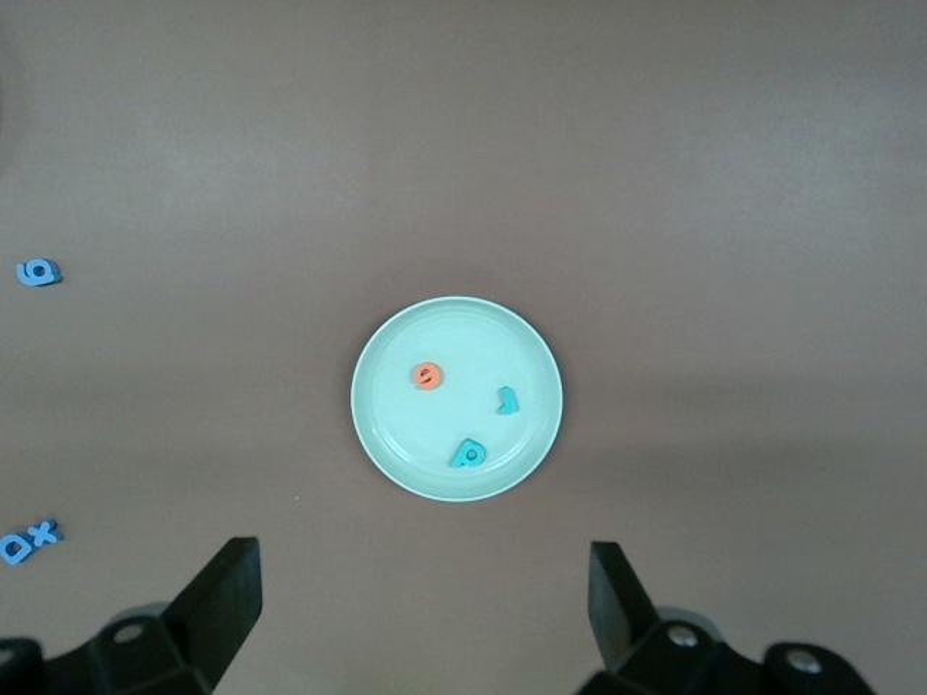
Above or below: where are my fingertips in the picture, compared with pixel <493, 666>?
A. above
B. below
A

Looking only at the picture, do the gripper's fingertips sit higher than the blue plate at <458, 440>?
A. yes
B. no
B

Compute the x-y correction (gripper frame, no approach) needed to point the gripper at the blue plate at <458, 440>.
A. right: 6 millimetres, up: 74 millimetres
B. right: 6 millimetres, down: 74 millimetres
B

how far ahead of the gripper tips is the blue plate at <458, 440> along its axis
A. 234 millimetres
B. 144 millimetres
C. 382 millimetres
C

